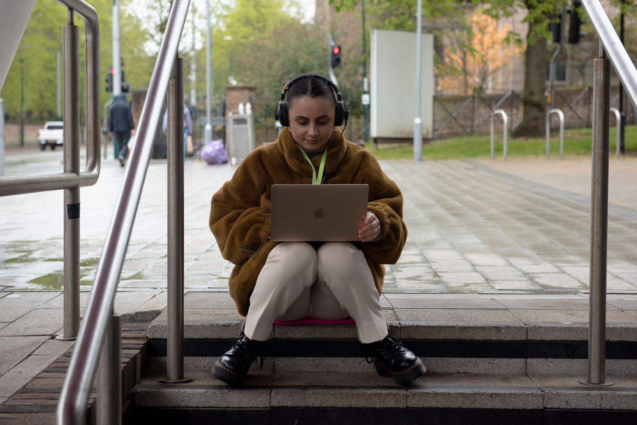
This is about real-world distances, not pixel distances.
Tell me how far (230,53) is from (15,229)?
29.5 m

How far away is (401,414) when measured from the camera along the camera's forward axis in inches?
110

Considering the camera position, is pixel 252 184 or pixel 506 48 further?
pixel 506 48

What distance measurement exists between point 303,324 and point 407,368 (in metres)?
0.49

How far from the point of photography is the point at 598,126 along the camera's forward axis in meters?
2.71

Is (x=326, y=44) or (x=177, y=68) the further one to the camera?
(x=326, y=44)

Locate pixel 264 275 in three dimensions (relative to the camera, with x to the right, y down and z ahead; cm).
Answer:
(-21, 25, 278)

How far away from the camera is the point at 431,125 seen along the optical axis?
63.8ft

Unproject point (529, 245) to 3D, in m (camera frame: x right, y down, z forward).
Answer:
(1.73, 0.27, 5.88)

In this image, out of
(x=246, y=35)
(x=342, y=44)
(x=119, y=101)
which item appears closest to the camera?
(x=119, y=101)

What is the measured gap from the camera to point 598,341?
278 centimetres

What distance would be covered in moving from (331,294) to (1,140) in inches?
407

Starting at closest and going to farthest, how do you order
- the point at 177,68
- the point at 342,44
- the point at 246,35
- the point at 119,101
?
the point at 177,68, the point at 119,101, the point at 342,44, the point at 246,35

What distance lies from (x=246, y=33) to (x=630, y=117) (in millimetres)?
20110

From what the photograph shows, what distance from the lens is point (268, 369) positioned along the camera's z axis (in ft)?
10.0

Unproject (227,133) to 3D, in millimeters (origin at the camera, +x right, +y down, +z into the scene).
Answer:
(-2344, -2047, 18562)

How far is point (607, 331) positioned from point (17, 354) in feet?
8.00

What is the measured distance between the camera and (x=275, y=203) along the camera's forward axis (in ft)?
8.87

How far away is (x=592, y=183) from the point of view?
2760mm

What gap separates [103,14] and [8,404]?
131ft

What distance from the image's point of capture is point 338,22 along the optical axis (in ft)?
104

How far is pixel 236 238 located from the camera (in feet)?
9.46

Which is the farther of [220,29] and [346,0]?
[220,29]
